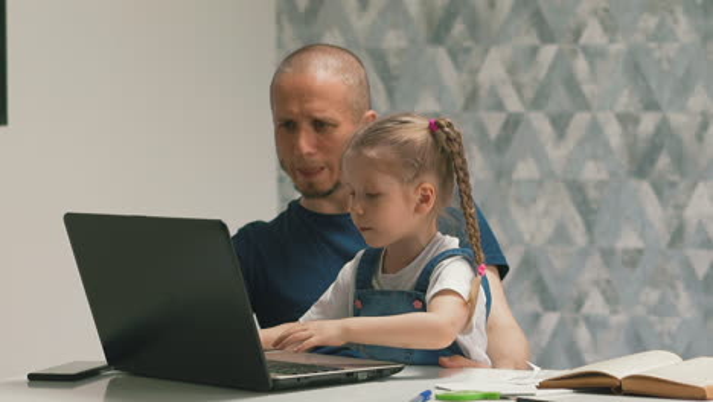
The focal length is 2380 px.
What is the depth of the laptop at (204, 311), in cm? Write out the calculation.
Edges: (103, 351), (403, 366)
Physical span parallel to the image plane ≈ 31.5 cm
Span in the image = √((403 - 103)² + (366 - 351)²) = 300 px
Distance = focal length × physical span / span in the image = 2380 × 31.5 / 300 = 249.9 cm
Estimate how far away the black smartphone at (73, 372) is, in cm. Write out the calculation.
Edges: (27, 378), (109, 366)
Physical span parallel to the image plane ≈ 8.9 cm
Span in the image = √((109 - 27)² + (378 - 366)²) = 83 px
Distance = focal length × physical span / span in the image = 2380 × 8.9 / 83 = 255.2 cm
